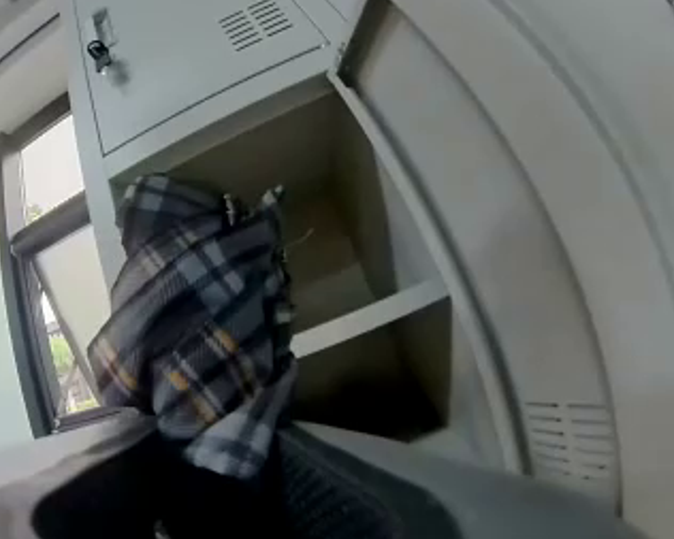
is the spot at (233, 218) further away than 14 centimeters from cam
no
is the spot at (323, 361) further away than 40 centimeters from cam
yes
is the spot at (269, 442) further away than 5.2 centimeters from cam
yes
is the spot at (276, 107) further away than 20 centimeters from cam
yes
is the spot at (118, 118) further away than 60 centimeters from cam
no
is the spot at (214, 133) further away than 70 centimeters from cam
no
